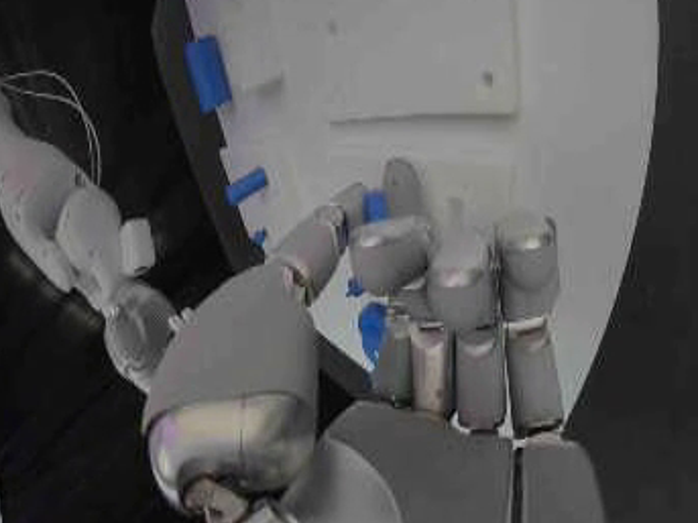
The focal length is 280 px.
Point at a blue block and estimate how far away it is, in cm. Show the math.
Position in the image: (204, 62)
Edge pixels: (198, 38), (217, 107)
Apparent size = sqrt((217 - 198)^2 + (107 - 38)^2) = 72 px
Actual size: about 6.0 cm
Distance from the camera = focal length * actual size / apparent size = 280 * 6.0 / 72 = 23.3 cm
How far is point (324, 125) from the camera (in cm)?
17.1
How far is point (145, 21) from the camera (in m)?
0.42
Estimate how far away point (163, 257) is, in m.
0.63
